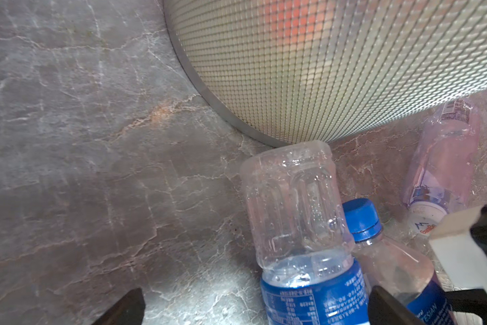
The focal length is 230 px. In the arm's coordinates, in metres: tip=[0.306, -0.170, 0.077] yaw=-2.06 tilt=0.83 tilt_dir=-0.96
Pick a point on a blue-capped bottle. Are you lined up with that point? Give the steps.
Blue-capped bottle: pixel (313, 289)
Going straight down, the gripper lands at: (208, 276)
Gap right in the picture ≈ 0.043 m
Gap up in the picture ≈ -0.001 m
Picture right, in the arm's axes = (cos(yaw), sin(yaw)) = (cos(-2.06), sin(-2.06)) = (-0.470, -0.883)
Picture up, in the arm's axes = (-sin(yaw), cos(yaw)) = (0.883, -0.470)
Move = gap right * picture right + gap up * picture up = 0.043 * (-0.470, -0.883) + (-0.001) * (0.883, -0.470) = (-0.021, -0.037) m
New position = tip + move = (0.306, -0.170) + (-0.021, -0.037) = (0.285, -0.207) m
Length of the move = sqrt((-0.021)^2 + (-0.037)^2) = 0.043 m
Lined up (within 0.02 m)? 0.043 >= 0.02, so no
